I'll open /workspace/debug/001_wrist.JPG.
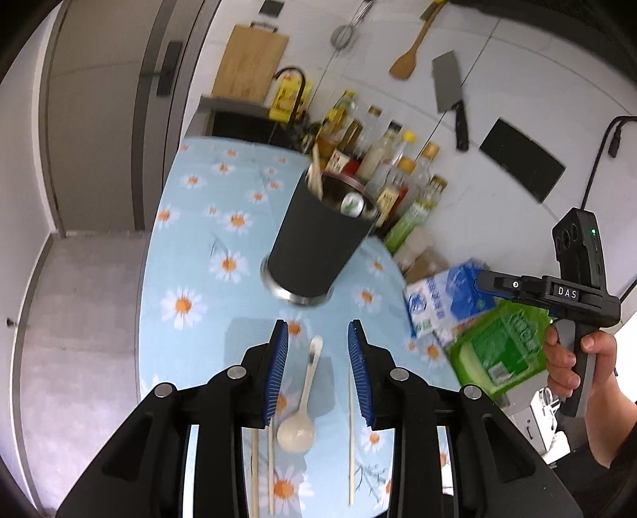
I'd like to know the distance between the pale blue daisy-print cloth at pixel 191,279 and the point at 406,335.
about 35.0 centimetres

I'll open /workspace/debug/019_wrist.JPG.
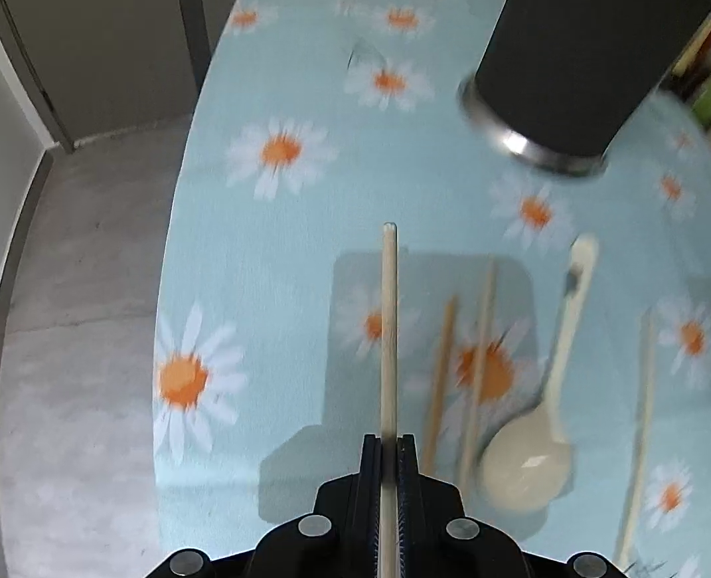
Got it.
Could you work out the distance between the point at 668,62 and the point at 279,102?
about 23.2 centimetres

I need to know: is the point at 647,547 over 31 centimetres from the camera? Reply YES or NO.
NO

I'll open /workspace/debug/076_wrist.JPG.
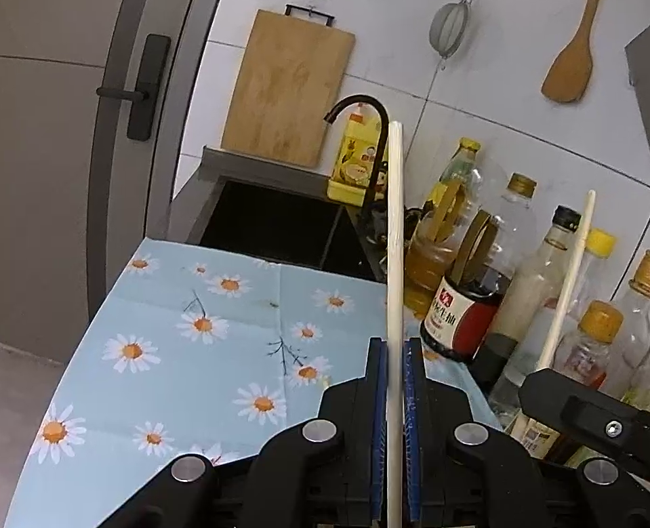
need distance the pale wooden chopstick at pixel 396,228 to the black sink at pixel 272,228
about 71.9 centimetres

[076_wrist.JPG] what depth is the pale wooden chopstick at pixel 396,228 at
about 13.0 centimetres

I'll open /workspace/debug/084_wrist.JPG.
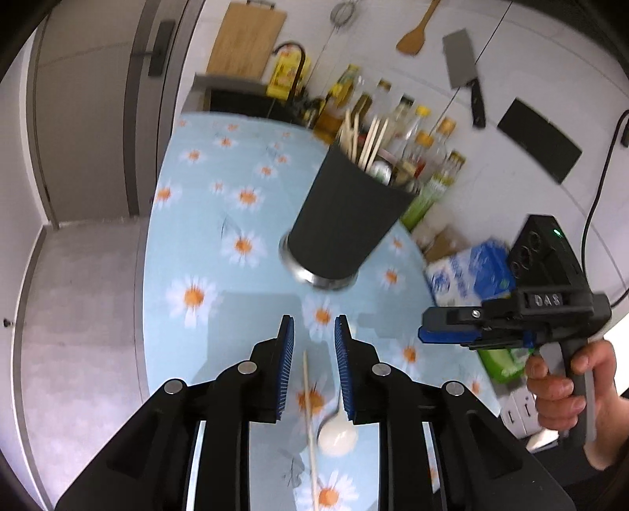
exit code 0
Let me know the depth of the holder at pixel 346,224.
about 24.1 centimetres

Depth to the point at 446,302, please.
about 36.8 centimetres

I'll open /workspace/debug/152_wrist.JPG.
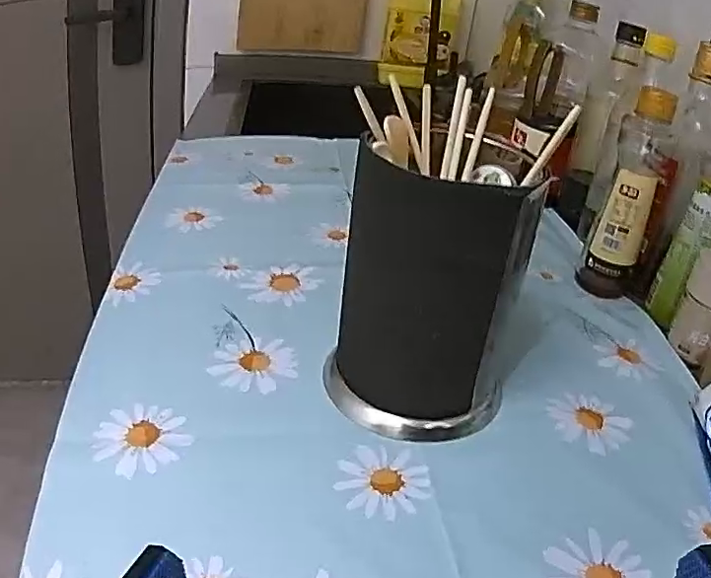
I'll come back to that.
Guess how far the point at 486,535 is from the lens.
about 30.0 centimetres

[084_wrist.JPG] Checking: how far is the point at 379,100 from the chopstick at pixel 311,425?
about 67.3 centimetres

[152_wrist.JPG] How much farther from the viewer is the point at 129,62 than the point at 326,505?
about 89.0 centimetres

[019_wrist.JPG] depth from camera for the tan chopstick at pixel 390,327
about 13.2 centimetres

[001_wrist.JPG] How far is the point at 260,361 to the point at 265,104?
about 121.1 centimetres

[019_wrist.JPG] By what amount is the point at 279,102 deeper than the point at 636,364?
about 5.8 centimetres

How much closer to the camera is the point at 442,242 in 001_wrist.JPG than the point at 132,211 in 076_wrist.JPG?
62.9 centimetres

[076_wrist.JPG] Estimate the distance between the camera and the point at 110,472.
about 26.9 centimetres

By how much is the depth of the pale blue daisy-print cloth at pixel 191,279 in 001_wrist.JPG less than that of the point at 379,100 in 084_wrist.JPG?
20.5 centimetres

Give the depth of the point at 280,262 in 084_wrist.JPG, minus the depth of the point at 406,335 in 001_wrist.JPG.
-8.2 centimetres

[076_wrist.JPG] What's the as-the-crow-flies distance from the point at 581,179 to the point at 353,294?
about 37.1 centimetres

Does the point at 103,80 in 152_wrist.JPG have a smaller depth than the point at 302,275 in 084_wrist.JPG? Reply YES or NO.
NO

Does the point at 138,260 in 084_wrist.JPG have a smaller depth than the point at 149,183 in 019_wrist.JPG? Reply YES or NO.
YES

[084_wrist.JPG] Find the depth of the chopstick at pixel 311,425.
about 19.4 centimetres

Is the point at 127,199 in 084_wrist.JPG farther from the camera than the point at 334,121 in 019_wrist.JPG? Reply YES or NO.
YES

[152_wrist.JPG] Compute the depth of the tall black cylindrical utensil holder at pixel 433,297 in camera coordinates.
about 31.8 centimetres

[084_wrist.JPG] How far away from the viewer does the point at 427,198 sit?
about 44.6 centimetres

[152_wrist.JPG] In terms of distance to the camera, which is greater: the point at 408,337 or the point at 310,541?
the point at 408,337

